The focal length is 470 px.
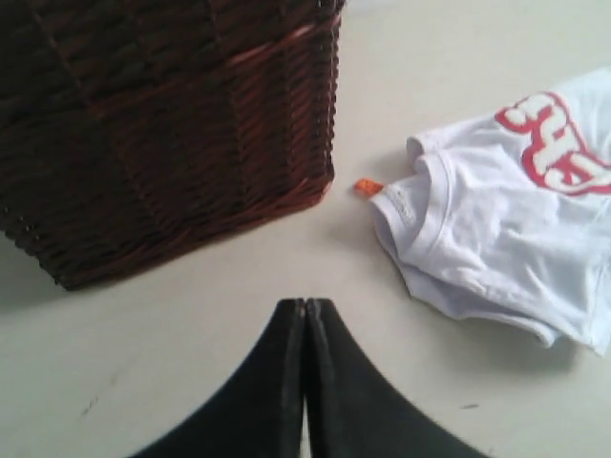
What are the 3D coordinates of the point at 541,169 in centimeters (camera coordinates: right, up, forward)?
(24.3, 3.9, 48.4)

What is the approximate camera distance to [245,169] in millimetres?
397

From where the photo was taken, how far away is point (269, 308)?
43.4 cm

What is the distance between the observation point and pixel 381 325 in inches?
16.63

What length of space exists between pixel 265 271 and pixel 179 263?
8.6cm

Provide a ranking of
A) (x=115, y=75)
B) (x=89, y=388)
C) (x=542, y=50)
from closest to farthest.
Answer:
(x=115, y=75)
(x=89, y=388)
(x=542, y=50)

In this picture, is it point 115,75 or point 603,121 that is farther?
point 603,121

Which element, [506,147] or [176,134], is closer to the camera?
[176,134]

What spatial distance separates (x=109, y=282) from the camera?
1.483ft

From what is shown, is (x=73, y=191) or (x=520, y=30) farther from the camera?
(x=520, y=30)

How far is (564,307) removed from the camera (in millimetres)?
387

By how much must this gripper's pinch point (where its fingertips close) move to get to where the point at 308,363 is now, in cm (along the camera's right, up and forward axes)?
(-0.1, -0.1, -2.1)

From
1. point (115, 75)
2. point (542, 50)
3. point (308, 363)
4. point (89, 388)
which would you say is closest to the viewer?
point (308, 363)

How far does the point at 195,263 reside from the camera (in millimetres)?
461

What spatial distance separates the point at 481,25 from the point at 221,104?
48.3 centimetres

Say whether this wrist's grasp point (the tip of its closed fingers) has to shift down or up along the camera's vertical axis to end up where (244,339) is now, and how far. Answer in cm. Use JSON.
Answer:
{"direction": "down", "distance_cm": 8.5}

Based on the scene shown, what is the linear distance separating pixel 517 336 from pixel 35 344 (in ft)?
1.393

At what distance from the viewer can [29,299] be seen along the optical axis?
44.5cm

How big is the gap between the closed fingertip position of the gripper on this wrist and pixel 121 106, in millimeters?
226

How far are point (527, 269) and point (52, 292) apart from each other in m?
0.432

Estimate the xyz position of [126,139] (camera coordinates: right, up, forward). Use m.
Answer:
(-0.118, 0.045, 0.315)

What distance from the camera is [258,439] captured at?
0.062 m

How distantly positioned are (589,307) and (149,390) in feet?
1.222

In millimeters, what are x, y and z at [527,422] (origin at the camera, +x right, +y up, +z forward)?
(177, -170, 375)

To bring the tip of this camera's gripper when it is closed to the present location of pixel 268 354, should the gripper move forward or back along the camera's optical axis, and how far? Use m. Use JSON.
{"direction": "back", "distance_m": 0.032}

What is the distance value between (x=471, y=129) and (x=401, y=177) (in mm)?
88

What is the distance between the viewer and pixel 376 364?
1.323ft
